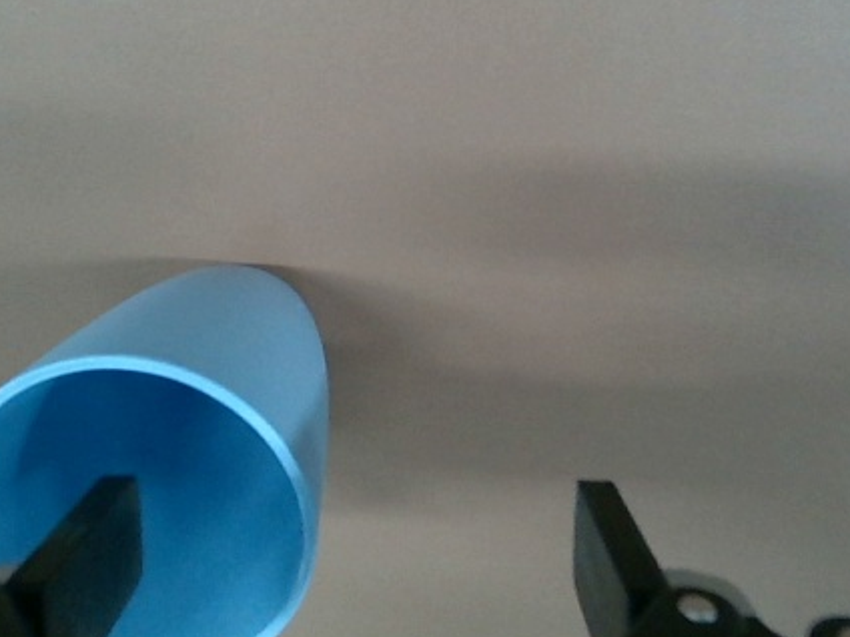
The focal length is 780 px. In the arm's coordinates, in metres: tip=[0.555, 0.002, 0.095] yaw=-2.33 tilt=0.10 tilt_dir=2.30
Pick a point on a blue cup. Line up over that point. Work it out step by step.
Blue cup: at (115, 397)
Spot straight below the gripper: (382, 334)
Gap right in the image ~ -0.077 m
Gap up in the image ~ -0.004 m
Image right, in the arm's axes = (cos(yaw), sin(yaw)) = (cos(-2.33), sin(-2.33)) = (-0.688, -0.725)
Image up, in the arm's axes = (-sin(yaw), cos(yaw)) = (0.725, -0.688)
Move = gap right * image right + gap up * image up = -0.077 * (-0.688, -0.725) + (-0.004) * (0.725, -0.688) = (0.050, 0.059) m
Goal = tip + move = (0.555, 0.002) + (0.050, 0.059) = (0.605, 0.061) m
Distance to move = sqrt(0.050**2 + 0.059**2) = 0.077 m
Lined up before moving (within 0.02 m)? 0.077 >= 0.02, so no
